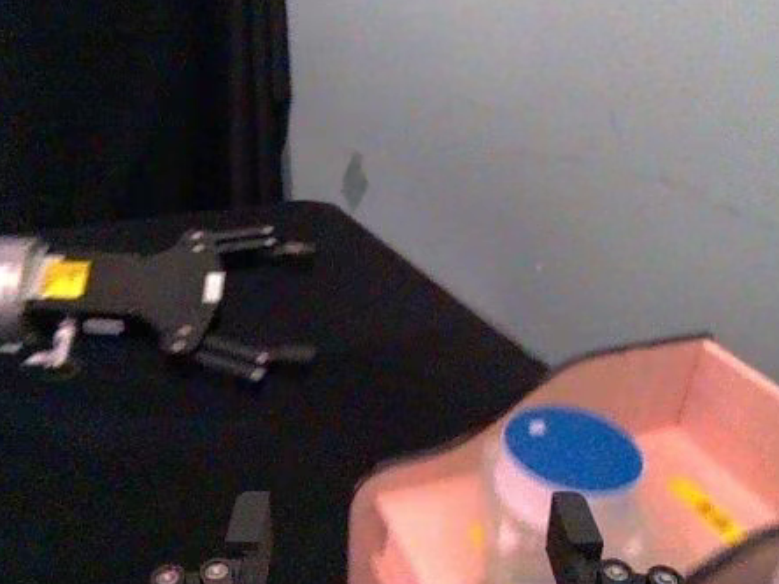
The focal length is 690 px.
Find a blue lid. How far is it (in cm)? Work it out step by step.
Location: (571, 448)
Edge pixels: (506, 430), (641, 469)
Size in pixels = sqrt((641 - 506)^2 + (469 - 430)^2) = 141 px
Real size ≈ 4.8 cm
Depth = focal length * real size / size in pixels = 690 * 4.8 / 141 = 23.5 cm
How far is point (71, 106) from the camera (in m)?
0.860
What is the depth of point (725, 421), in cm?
33.7
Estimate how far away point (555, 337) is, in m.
0.568
